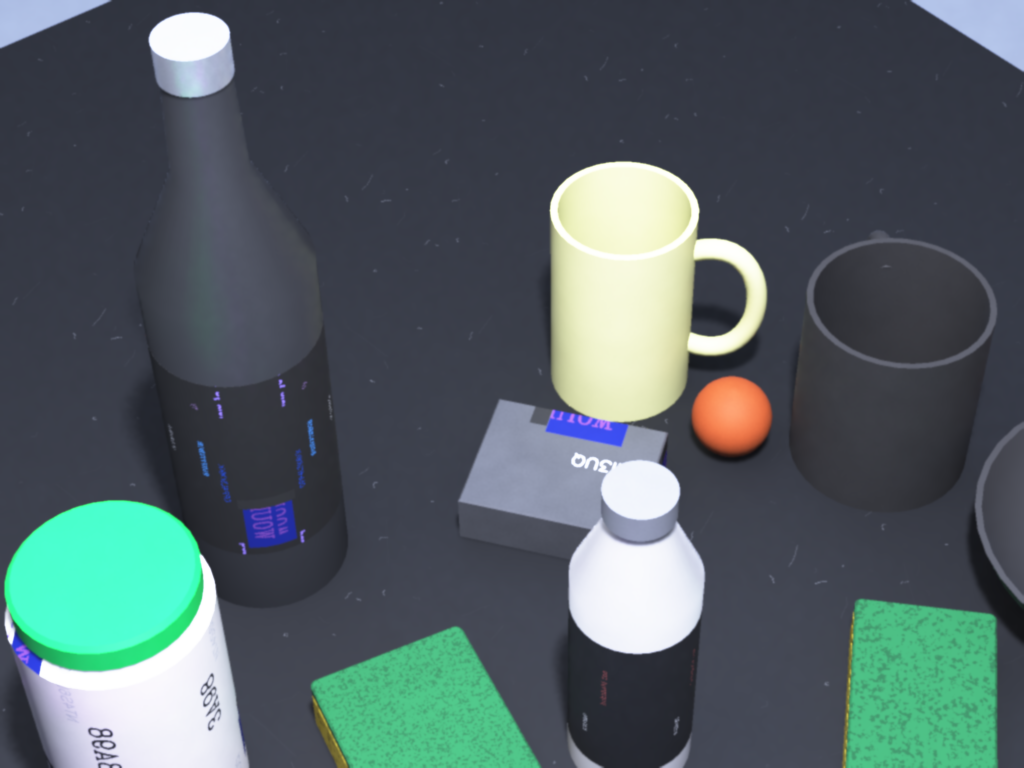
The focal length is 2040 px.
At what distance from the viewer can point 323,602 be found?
961mm

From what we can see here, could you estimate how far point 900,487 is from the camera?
98.1 cm

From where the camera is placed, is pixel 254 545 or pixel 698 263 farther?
pixel 698 263

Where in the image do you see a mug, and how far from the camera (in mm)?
(633, 298), 977 mm

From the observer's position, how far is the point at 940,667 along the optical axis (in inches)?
35.45

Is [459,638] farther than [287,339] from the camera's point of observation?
Yes

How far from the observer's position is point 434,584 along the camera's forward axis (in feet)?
3.175

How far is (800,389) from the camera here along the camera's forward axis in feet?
3.231

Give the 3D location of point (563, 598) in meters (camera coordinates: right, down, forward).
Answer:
(0.024, 0.101, 0.961)

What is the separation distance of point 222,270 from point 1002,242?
498 mm

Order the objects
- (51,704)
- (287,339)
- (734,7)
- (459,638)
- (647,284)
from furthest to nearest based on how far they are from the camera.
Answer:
(734,7) → (647,284) → (459,638) → (287,339) → (51,704)

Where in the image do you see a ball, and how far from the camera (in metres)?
(731, 416), 0.993 metres

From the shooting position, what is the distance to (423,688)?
2.921ft

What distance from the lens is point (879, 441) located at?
3.147ft

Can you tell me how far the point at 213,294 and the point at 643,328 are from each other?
0.252 m

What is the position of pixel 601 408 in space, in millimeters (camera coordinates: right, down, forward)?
(45, 12, 1034)

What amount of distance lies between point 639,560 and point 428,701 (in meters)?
0.145

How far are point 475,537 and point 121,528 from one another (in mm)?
232

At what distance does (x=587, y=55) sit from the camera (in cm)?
125.2
